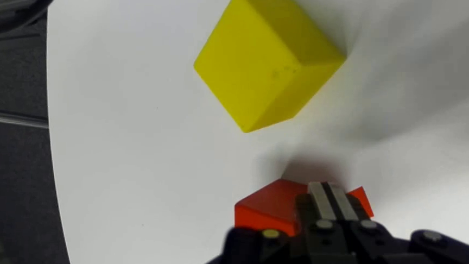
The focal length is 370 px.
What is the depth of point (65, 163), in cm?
43.2
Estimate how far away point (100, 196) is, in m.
0.404
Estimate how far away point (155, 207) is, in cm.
34.6
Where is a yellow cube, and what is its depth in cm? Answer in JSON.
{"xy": [268, 59], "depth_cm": 17.2}
